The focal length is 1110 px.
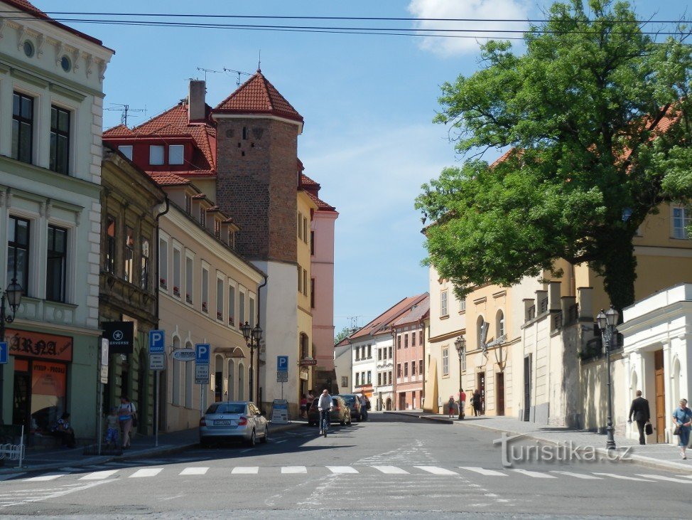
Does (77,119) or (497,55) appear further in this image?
(497,55)

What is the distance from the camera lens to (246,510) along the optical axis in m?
13.9

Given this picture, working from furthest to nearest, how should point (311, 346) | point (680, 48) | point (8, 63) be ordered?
point (311, 346), point (680, 48), point (8, 63)

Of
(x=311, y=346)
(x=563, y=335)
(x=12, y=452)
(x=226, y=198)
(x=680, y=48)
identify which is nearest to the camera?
(x=12, y=452)

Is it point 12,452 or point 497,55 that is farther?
point 497,55

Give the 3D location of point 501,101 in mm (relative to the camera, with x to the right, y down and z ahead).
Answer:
(5730, -5822, 40750)

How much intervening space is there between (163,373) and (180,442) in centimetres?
715

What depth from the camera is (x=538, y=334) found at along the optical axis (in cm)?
5094

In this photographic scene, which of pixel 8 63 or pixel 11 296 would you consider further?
pixel 8 63

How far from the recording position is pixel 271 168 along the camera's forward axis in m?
66.1

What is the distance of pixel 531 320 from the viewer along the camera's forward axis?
52.2 m

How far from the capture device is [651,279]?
51.4 m

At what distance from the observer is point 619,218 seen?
3909 cm

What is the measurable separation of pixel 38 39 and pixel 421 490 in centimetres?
1986

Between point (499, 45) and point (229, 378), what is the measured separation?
71.8 feet

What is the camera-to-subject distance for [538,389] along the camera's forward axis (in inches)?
2009

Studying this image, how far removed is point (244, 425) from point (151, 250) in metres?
9.61

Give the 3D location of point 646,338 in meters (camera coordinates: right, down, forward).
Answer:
(9.27, 2.41, 34.25)

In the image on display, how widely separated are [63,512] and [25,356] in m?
16.6

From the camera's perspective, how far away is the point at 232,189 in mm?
65938

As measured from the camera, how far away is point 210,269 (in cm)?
5000

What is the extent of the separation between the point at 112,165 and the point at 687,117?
64.2ft

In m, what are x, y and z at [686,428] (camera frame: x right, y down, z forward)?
(8.66, 4.28, 28.19)
